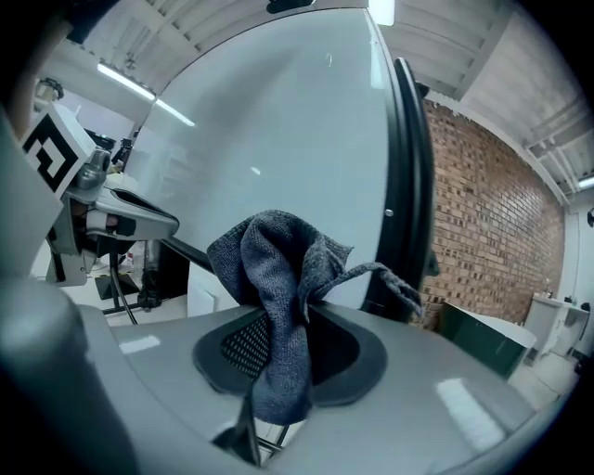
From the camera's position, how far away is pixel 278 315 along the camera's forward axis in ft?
0.295

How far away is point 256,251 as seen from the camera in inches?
3.94

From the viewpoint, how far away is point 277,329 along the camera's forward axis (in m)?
0.089

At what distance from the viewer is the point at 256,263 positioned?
0.100m

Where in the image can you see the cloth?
(279, 279)

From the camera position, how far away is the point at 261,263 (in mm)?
100

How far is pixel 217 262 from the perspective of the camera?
102 mm

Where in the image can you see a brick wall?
(492, 224)
